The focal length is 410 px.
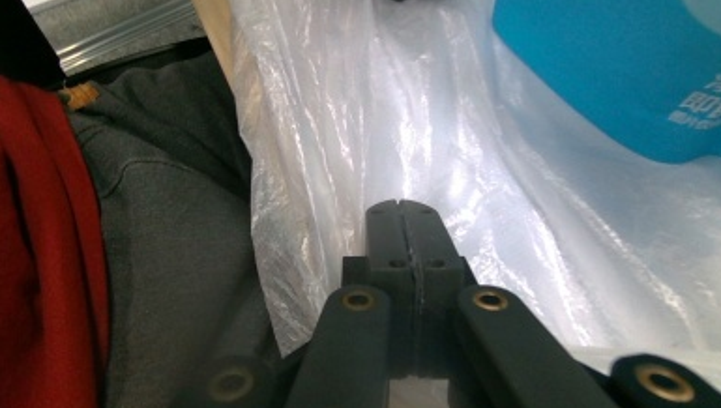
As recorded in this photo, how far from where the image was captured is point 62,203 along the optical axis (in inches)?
7.63

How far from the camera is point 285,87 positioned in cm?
13.5

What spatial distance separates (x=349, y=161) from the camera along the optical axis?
0.380 ft

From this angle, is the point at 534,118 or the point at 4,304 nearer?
the point at 534,118

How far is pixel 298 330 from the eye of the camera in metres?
0.10

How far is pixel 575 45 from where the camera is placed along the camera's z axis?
118 mm

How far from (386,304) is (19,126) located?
234mm

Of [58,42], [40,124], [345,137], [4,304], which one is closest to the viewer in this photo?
[345,137]

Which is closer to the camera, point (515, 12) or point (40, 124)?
point (515, 12)

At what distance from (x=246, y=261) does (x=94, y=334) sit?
0.234 ft

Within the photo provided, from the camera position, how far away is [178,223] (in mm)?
204

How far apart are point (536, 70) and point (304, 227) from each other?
95mm

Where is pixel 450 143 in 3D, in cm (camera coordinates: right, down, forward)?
(2.5, -1.7, 11.3)

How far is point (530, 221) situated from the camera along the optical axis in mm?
94

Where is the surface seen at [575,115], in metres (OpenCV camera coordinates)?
(0.069, -0.028, 0.129)

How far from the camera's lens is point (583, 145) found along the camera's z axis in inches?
4.94

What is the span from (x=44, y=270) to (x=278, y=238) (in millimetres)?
134

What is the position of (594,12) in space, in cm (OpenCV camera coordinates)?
(6.1, -5.0, 10.6)

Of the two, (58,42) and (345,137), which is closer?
(345,137)

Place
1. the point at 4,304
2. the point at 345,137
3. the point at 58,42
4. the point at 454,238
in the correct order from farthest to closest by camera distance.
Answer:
the point at 58,42, the point at 4,304, the point at 345,137, the point at 454,238

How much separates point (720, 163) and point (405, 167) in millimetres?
91

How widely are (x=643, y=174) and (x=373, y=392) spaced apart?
0.11 metres

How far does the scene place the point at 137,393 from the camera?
168mm
